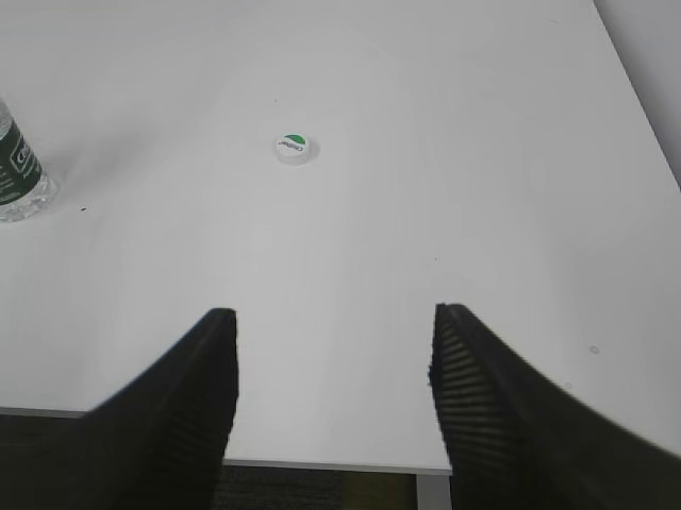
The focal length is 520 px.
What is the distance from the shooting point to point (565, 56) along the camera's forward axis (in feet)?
1.913

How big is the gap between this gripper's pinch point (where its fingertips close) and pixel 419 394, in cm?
25.2

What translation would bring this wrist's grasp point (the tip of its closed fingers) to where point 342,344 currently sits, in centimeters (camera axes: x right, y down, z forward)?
(0.0, 5.2, 25.0)

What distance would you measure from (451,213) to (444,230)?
20mm

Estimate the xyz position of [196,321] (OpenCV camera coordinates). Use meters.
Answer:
(-0.106, 0.062, 0.377)

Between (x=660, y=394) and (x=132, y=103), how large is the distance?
504mm

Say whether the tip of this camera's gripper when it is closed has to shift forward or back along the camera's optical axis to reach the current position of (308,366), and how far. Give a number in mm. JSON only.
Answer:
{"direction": "forward", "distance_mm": 240}

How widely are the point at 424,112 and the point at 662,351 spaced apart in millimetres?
291

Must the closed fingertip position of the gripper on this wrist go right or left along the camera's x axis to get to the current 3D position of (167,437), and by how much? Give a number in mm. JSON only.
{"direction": "left", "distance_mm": 23}

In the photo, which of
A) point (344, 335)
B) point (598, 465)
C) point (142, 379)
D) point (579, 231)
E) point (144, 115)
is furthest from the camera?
point (144, 115)

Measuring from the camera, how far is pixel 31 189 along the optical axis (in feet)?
1.344

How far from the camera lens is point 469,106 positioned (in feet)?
1.732

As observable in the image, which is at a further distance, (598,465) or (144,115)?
(144,115)

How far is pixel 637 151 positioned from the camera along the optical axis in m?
0.502

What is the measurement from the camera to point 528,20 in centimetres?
62.2

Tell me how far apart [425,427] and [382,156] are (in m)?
0.244

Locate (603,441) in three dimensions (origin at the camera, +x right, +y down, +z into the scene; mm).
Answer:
(34, 27, 69)

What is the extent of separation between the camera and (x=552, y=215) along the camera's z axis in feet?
1.477

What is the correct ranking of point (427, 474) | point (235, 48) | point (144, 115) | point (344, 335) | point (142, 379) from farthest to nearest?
point (235, 48)
point (144, 115)
point (344, 335)
point (427, 474)
point (142, 379)

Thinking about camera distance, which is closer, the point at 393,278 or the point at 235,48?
the point at 393,278

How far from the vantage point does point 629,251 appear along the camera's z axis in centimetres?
43.2

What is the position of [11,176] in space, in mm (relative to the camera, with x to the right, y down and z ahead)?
(-245, -43, 388)

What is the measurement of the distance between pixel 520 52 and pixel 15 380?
563mm

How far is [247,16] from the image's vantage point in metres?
0.598

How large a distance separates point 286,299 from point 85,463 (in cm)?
32.8

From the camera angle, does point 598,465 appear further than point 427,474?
No

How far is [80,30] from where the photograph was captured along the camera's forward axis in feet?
1.864
